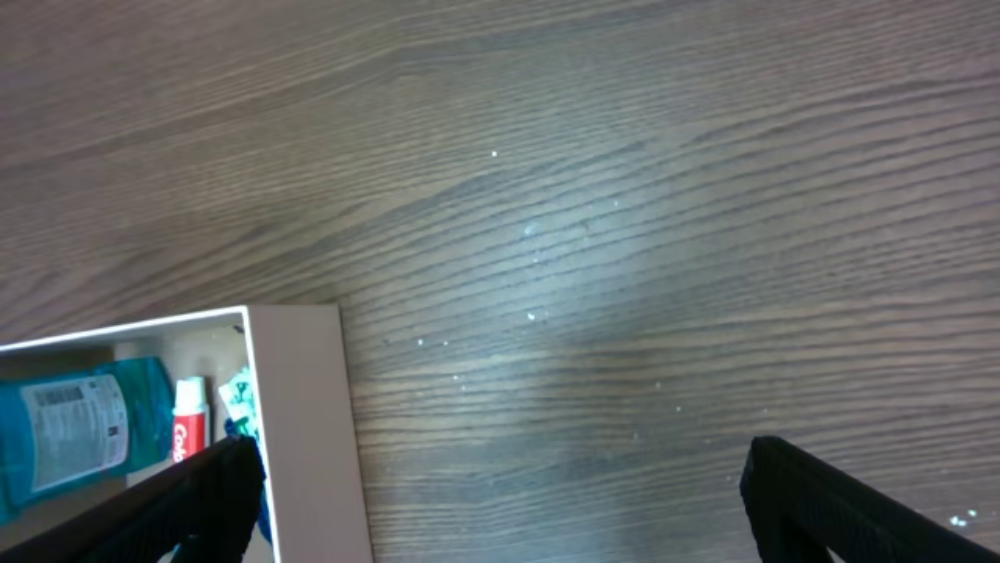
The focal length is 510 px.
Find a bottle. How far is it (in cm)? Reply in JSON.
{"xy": [85, 419], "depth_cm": 30.0}
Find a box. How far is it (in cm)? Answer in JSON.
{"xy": [278, 338], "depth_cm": 27.2}
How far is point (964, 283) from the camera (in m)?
0.29
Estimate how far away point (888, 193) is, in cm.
29.9
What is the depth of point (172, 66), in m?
0.38
